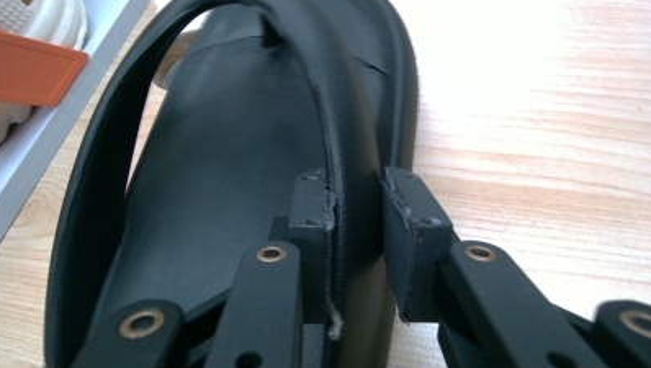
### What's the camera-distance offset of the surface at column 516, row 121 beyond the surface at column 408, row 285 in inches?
Approx. 3.2 inches

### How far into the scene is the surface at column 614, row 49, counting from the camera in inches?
Approx. 6.6 inches

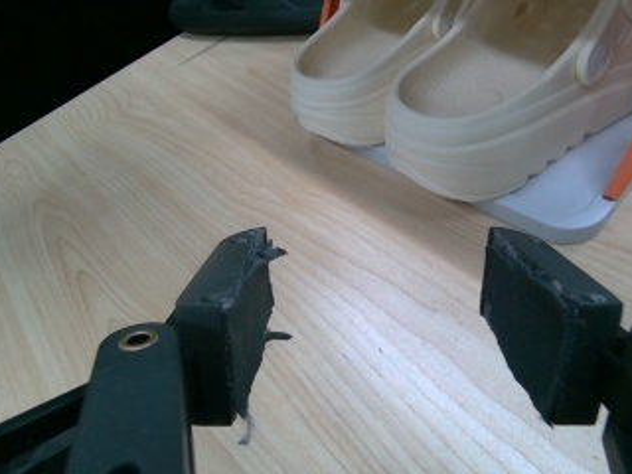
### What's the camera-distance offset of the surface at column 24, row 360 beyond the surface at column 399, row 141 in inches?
Approx. 1.7 inches

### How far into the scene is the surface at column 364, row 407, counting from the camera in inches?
Approx. 7.7 inches

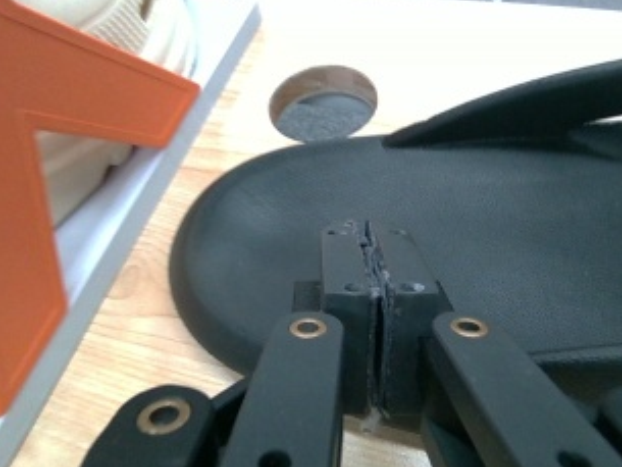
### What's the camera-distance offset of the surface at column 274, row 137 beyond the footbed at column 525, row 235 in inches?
Approx. 2.2 inches

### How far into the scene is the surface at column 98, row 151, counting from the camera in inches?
Approx. 6.9 inches

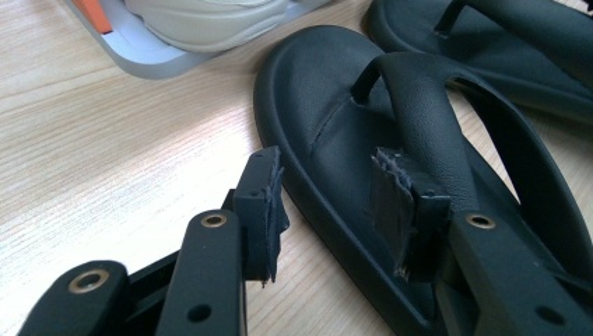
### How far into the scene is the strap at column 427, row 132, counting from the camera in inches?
Approx. 5.1 inches

